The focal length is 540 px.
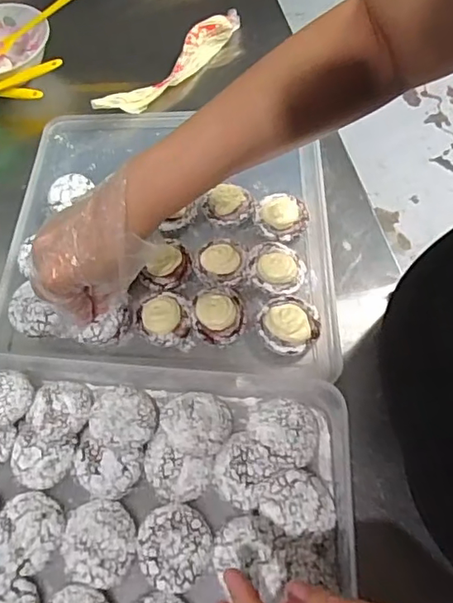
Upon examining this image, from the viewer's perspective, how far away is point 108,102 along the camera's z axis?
0.55 m

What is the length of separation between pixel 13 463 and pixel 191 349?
16.0cm

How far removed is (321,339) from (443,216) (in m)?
1.14

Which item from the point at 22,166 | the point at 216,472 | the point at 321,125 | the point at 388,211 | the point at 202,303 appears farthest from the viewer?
the point at 388,211

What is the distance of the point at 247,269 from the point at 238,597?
0.817 ft

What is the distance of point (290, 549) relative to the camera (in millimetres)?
377

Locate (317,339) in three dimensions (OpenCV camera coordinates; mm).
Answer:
(69, 27, 448)

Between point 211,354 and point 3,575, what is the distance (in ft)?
0.69

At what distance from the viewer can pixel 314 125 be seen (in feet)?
1.16

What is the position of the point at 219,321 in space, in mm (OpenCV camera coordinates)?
(-7, 14, 444)

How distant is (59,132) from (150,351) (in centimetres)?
28.2

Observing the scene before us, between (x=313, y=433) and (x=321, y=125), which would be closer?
(x=321, y=125)

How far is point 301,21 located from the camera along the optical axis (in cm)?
192.0

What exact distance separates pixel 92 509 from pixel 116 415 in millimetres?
63

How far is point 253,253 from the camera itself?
0.47 meters

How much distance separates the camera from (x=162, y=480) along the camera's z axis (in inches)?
15.76

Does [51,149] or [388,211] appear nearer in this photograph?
[51,149]

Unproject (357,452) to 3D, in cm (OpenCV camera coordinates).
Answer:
(9.0, 10.4, 42.3)

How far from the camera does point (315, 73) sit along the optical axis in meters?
0.33

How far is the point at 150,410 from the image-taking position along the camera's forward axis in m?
0.42

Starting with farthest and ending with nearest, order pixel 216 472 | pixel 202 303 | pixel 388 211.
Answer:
pixel 388 211, pixel 202 303, pixel 216 472

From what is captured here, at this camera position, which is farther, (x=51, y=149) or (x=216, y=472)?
(x=51, y=149)

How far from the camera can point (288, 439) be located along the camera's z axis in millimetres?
402
